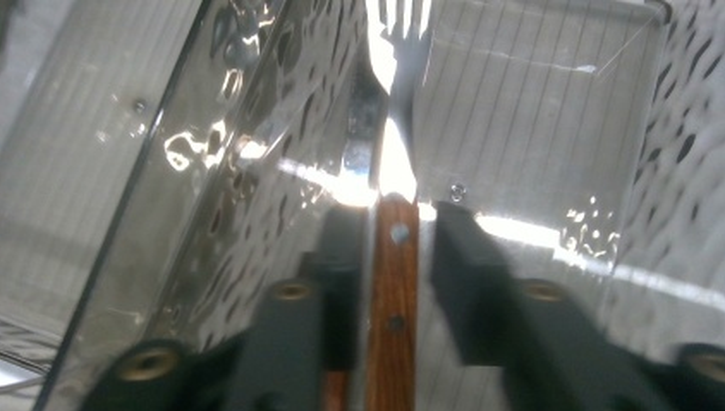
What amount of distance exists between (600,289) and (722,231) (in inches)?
2.36

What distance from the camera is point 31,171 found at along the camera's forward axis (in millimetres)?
207

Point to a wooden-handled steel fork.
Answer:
(394, 284)

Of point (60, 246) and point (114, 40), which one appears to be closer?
point (60, 246)

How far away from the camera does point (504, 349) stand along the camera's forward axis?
62mm

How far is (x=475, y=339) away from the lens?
0.069m

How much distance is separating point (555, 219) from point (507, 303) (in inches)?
5.08

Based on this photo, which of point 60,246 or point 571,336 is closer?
point 571,336

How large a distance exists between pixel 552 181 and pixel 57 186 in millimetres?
259

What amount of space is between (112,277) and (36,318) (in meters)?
0.119

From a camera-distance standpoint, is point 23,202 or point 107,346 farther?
point 23,202

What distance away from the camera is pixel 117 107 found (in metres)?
0.211

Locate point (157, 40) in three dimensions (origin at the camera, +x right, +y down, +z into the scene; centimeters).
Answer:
(-12.0, -9.7, 21.7)

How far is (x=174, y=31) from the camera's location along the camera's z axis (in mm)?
218

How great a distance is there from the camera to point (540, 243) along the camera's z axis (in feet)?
0.563

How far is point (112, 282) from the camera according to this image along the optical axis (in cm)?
11.6

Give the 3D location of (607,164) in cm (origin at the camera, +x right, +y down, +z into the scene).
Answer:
(11.6, -2.0, 17.6)

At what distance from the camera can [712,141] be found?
0.420ft
